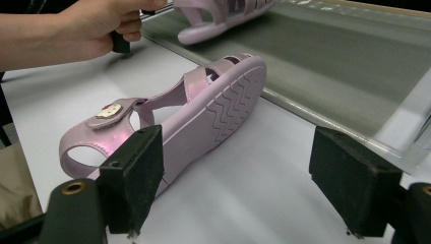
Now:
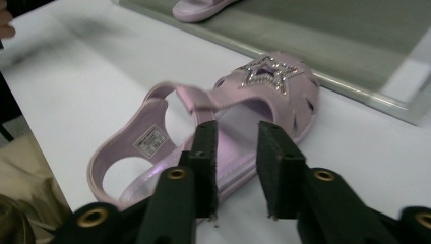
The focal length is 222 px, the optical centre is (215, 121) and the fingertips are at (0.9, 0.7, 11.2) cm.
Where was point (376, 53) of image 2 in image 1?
[371, 99]
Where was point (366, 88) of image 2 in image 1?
[361, 133]
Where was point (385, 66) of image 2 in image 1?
[380, 113]
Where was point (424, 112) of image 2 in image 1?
[418, 163]
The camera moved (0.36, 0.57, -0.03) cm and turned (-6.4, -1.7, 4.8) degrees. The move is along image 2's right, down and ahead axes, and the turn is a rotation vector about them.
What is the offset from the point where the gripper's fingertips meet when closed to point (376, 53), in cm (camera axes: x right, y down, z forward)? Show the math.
Match in image 1: (371, 99)
Lens distortion: small
Corrected for the turn = (371, 99) rotated by (6.4, 1.7, -4.8) degrees = (381, 59)
Shift in y = 59 - 53 = 6 px, too small to triangulate
Depth by eye ≈ 19.9 cm
Right of the camera ≈ 14.7 cm
Down from the camera ≈ -6.2 cm
Offset = (right, down, depth) - fingertips = (14.7, -6.2, 19.9) - (0.9, 0.7, 11.2) = (13.8, -6.9, 8.7) cm
Would closing now pinch that exact spot? no
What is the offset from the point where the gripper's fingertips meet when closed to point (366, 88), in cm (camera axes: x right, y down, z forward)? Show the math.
Match in image 1: (361, 133)
Lens distortion: small
Corrected for the turn = (361, 133) rotated by (6.4, 1.7, -4.8) degrees = (371, 95)
Shift in y = 95 - 88 = 7 px, too small to triangulate
Depth by eye ≈ 17.7 cm
Right of the camera ≈ 12.2 cm
Down from the camera ≈ -2.6 cm
Offset = (right, down, depth) - fingertips = (12.2, -2.6, 17.7) - (0.9, 0.7, 11.2) = (11.3, -3.3, 6.5) cm
Would closing now pinch that exact spot? no
